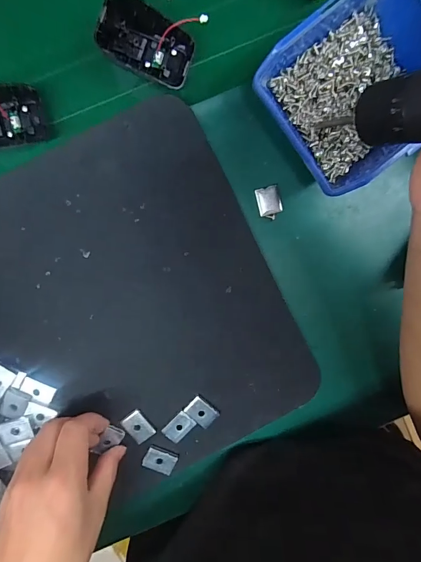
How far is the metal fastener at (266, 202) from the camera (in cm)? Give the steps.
Endpoints: (265, 187), (273, 219)
Real span ≈ 2.9 cm
Span in pixels = √((273 - 265)² + (219 - 187)²) = 33 px
Focal length ≈ 350 px
Distance from the camera = focal length · real span / span in pixels = 350 · 2.9 / 33 = 30.8 cm
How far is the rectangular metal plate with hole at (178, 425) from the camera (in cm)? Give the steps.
Endpoints: (167, 438), (189, 417)
Real span ≈ 2.8 cm
Span in pixels = √((189 - 167)² + (438 - 417)²) = 30 px
Distance from the camera = focal length · real span / span in pixels = 350 · 2.8 / 30 = 32.7 cm
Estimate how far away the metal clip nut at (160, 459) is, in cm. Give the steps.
Endpoints: (144, 455), (174, 466)
Real span ≈ 3.0 cm
Span in pixels = √((174 - 144)² + (466 - 455)²) = 32 px
Distance from the camera = focal length · real span / span in pixels = 350 · 3.0 / 32 = 32.8 cm
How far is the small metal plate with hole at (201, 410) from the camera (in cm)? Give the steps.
Endpoints: (189, 402), (212, 422)
Real span ≈ 2.8 cm
Span in pixels = √((212 - 189)² + (422 - 402)²) = 30 px
Distance from the camera = focal length · real span / span in pixels = 350 · 2.8 / 30 = 32.7 cm
